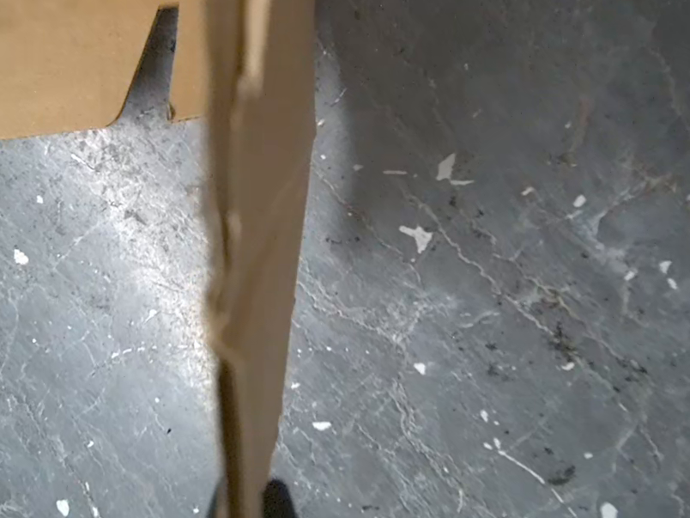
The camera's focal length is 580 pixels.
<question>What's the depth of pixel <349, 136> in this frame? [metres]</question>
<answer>0.204</answer>
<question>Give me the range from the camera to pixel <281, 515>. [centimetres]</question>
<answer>8.7</answer>
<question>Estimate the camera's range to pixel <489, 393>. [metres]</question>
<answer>0.224</answer>
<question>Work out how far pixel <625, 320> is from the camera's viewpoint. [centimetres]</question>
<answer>21.0</answer>
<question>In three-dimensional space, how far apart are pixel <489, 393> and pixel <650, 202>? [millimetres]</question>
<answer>80</answer>
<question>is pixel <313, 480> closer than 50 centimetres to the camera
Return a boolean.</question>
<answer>True</answer>
